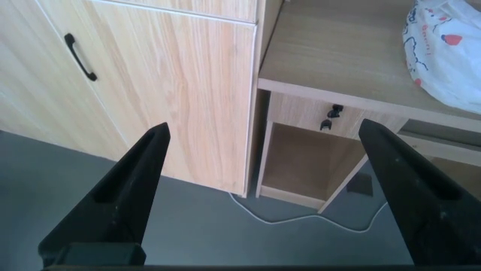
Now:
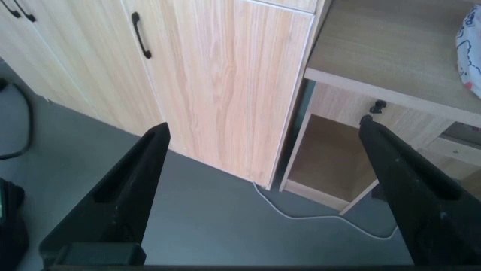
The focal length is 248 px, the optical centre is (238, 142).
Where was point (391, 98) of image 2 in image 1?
[347, 102]
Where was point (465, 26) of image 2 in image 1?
[409, 23]
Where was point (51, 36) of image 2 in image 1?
out of view
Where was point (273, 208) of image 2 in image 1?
[252, 215]
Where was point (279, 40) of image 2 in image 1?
[225, 52]
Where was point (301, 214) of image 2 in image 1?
[280, 218]
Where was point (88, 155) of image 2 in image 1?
[50, 184]
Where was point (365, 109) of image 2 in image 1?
[323, 114]
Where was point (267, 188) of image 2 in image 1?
[244, 196]
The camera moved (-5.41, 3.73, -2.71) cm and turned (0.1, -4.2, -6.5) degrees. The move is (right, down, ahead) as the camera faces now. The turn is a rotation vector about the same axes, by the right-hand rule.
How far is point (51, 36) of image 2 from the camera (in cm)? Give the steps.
Match in image 1: out of view, so can't triangulate
Estimated depth ≈ 81.5 cm
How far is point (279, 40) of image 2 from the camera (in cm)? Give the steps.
Match in image 1: (225, 52)
Lens distortion: small
Corrected for the turn = (225, 52) rotated by (-0.1, 4.2, 6.5) degrees = (253, 53)
Parallax in x = 253 - 279 = -26 px
Pixels from centre = 253 - 238 = 15 px
Depth = (focal length · move right - pixels from centre · move ahead) / parallax = (248 · (-5.41) - 15 · (-2.71)) / (-26) = (-1341.68 - (-40.65)) / (-26) = -1301.03 / (-26) = 50.0 cm
